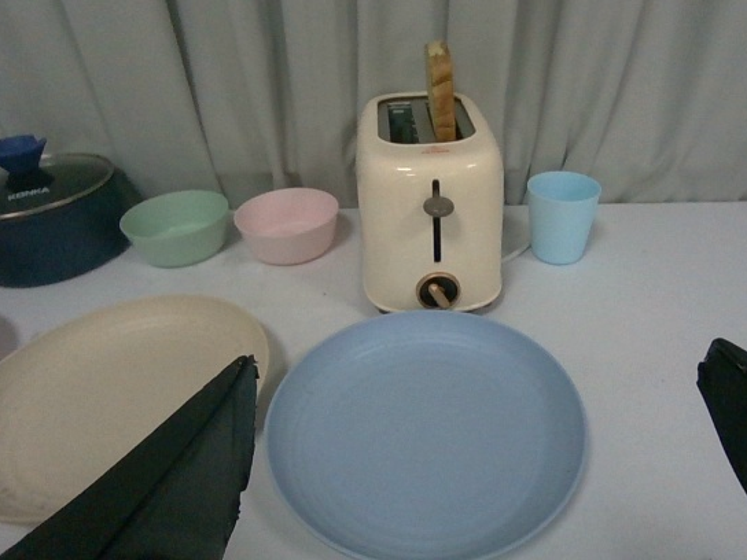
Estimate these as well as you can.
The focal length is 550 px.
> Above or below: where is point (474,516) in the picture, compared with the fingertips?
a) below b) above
a
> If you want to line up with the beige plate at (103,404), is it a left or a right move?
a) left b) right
a
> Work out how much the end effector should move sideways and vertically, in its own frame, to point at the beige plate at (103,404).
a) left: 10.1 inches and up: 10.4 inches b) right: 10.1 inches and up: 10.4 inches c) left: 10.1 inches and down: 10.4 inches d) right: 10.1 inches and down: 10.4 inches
c
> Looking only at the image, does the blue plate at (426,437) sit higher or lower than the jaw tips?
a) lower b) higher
a
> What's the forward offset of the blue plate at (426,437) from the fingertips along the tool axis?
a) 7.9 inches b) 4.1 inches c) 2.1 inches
a
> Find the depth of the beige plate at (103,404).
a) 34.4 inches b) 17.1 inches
b
